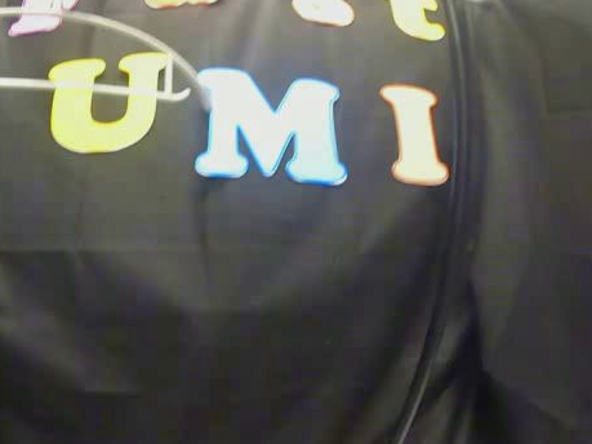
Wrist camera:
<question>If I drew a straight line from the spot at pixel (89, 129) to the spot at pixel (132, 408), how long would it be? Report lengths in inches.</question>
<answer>28.9 inches</answer>
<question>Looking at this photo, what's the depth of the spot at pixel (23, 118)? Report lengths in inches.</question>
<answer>32.6 inches</answer>
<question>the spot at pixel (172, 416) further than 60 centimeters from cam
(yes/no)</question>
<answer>Yes</answer>
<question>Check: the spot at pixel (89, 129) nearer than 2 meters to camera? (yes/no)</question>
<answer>Yes</answer>
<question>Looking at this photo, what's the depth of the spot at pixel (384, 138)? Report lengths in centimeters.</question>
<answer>96.8 centimeters</answer>
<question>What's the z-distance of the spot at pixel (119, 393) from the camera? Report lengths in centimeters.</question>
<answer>76.2 centimeters</answer>
